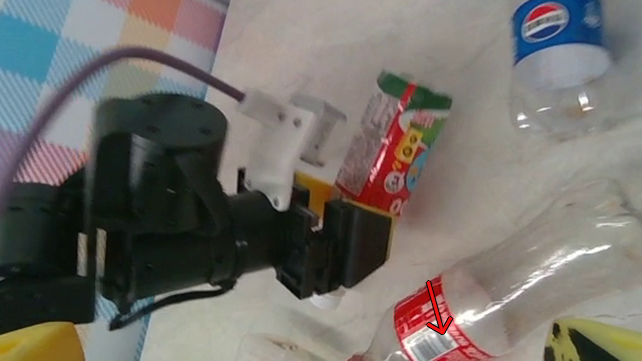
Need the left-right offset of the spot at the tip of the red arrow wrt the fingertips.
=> Right 84mm
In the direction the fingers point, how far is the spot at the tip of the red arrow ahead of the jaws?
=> 154mm
